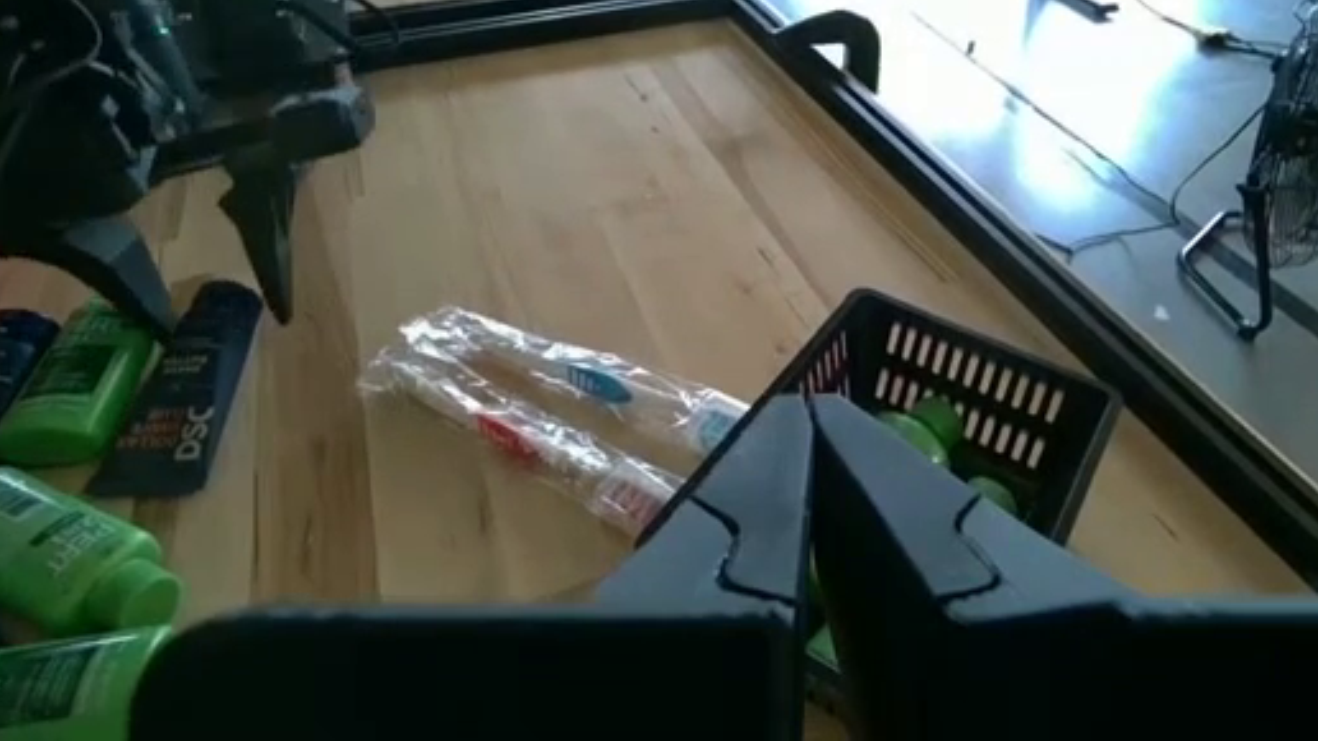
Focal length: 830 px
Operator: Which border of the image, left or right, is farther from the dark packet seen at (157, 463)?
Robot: right
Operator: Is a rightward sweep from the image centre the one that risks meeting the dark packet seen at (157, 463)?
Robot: no
